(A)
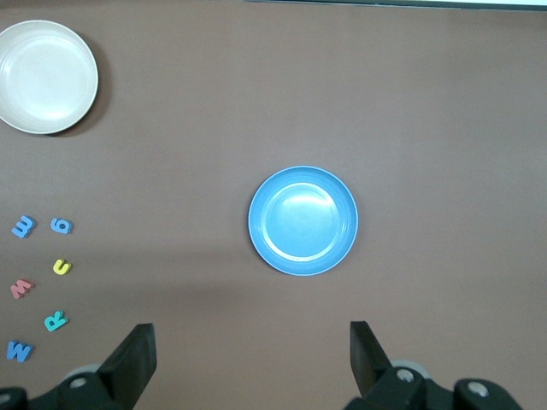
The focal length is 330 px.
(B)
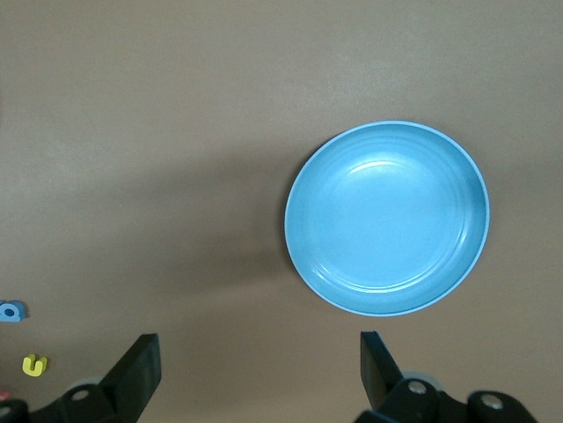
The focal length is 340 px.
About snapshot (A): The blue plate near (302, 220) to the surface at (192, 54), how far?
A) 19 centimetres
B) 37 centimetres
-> B)
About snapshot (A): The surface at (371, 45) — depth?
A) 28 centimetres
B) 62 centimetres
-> B)
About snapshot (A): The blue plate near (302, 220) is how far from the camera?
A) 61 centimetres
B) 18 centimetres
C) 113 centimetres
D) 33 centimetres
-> A)
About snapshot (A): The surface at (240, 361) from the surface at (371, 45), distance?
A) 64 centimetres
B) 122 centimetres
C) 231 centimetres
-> A)
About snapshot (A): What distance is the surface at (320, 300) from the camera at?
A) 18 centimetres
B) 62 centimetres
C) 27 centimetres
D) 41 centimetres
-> B)
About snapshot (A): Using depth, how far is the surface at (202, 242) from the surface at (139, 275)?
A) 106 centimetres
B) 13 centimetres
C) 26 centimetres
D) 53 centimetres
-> B)
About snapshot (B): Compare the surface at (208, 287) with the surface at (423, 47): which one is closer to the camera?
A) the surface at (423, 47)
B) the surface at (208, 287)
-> A)
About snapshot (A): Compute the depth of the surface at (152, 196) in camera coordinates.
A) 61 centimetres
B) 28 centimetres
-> A)
